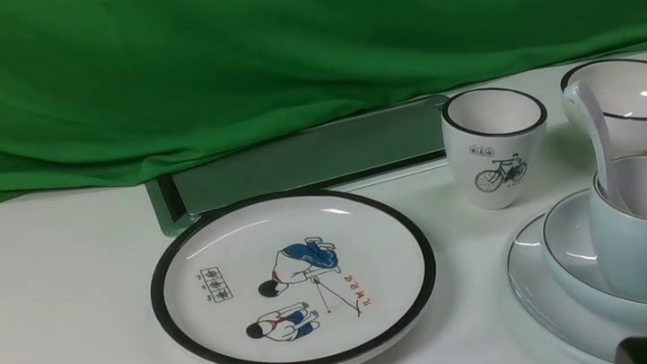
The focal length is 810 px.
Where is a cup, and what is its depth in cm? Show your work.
Pixel: (492, 116)
Edges: (494, 88), (494, 208)
Apparent size = 208 - 88 = 120 px
Real size ≈ 9.3 cm
Distance = focal length × real size / apparent size = 810 × 9.3 / 120 = 62.8 cm
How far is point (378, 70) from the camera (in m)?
0.76
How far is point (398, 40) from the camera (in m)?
0.76
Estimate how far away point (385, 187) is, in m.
0.66
